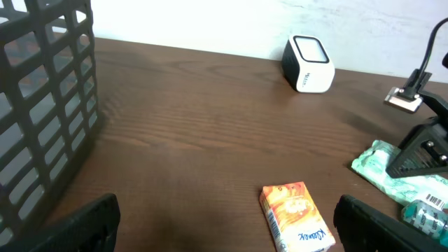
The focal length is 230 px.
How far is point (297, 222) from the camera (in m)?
0.234
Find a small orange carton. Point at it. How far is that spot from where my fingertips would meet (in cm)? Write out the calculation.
Where the fingertips would meet: at (223, 206), depth ≈ 9.5 cm
Small orange carton: at (302, 234), depth ≈ 22.6 cm
Ahead = object depth - fingertip depth = 22.6 - 9.5 = 13.1 cm
Right of the fingertips ≈ 7.8 cm
Down from the fingertips ≈ 7.5 cm
Straight-line distance = sqrt(ahead^2 + right^2 + down^2) = sqrt(13.1^2 + 7.8^2 + 7.5^2) = 17.0 cm
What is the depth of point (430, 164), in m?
0.293
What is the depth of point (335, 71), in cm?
64.0
